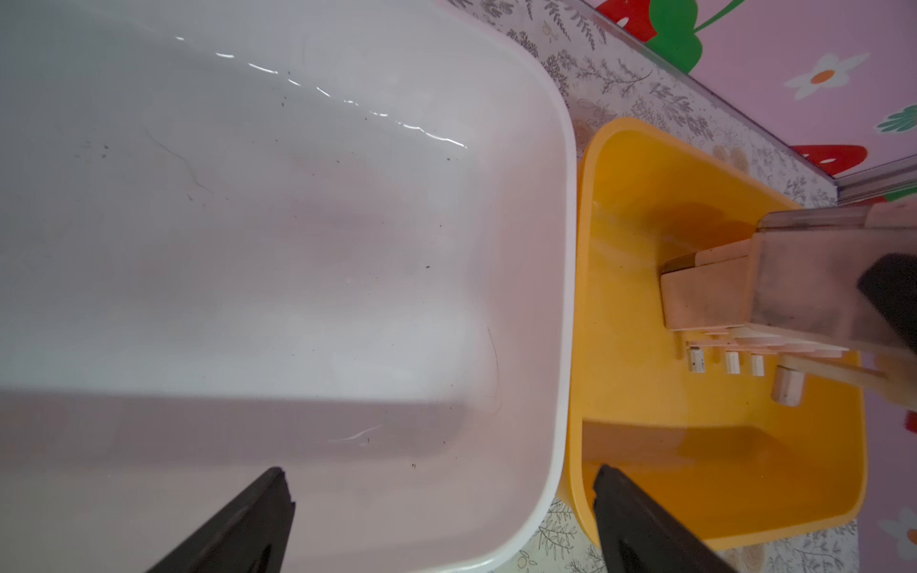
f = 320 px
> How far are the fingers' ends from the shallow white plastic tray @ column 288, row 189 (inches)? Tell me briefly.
Estimated at 6.7 inches.
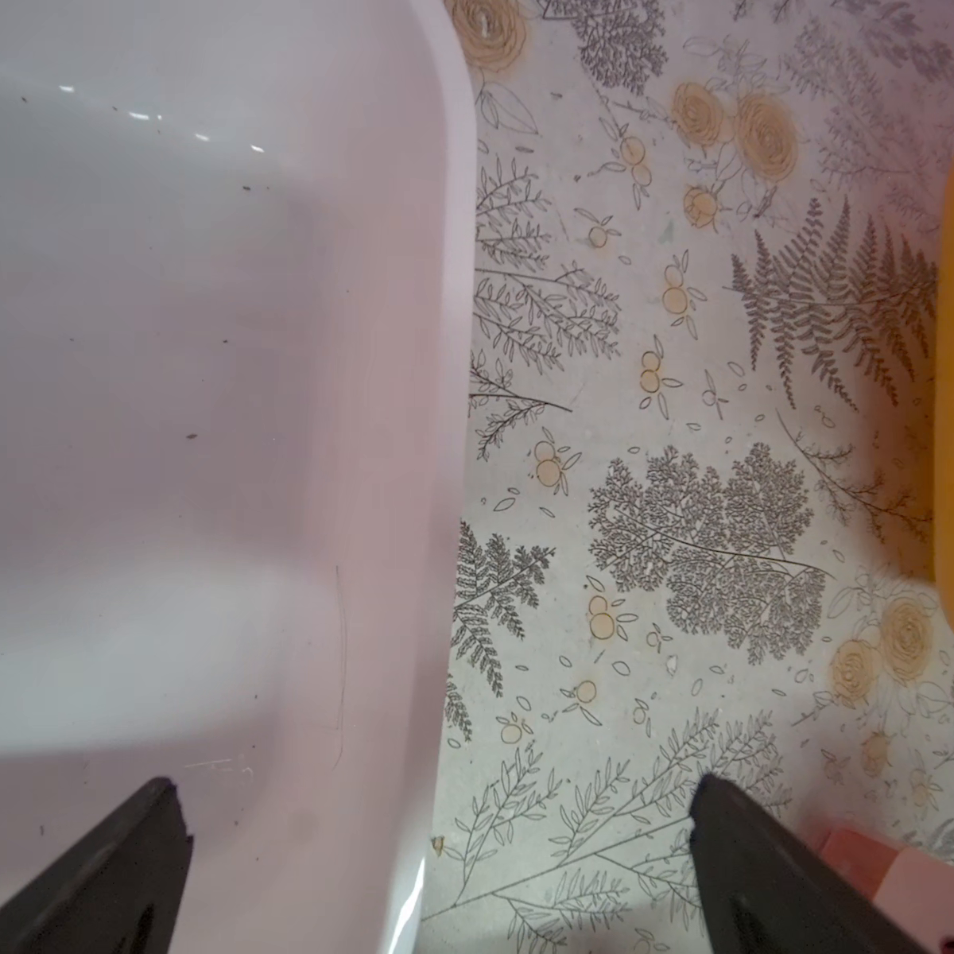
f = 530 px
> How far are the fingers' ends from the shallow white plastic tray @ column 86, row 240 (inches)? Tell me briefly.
Estimated at 6.7 inches.
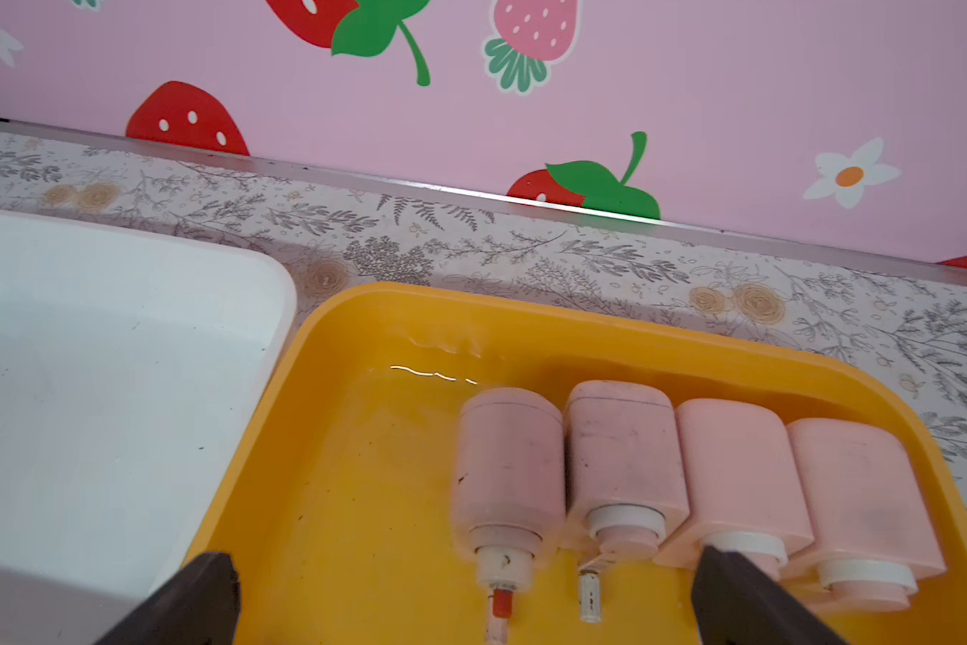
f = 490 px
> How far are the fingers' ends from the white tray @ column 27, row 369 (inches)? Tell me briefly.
Estimated at 16.5 inches.
